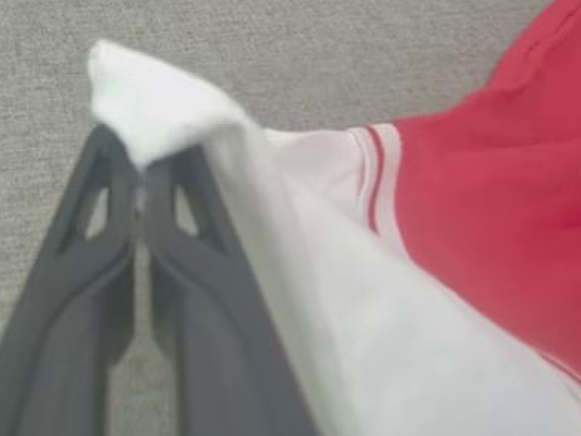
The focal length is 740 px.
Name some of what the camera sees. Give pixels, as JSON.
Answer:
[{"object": "white sleeve", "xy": [412, 350]}]

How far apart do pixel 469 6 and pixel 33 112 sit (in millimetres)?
179

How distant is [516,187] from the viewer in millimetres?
248

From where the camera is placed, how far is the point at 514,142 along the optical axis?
263 mm

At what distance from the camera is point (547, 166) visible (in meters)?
0.25

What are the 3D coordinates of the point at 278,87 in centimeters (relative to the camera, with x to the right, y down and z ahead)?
(-0.4, -4.3, 24.2)

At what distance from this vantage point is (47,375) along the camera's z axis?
0.07 metres

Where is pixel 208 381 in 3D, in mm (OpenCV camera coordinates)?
(-8, 15, 71)

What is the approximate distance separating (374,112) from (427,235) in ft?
0.15

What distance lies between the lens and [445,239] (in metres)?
0.23

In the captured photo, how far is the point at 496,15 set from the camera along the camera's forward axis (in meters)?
0.30

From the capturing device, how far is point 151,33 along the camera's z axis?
0.778ft

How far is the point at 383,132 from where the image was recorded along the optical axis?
242mm
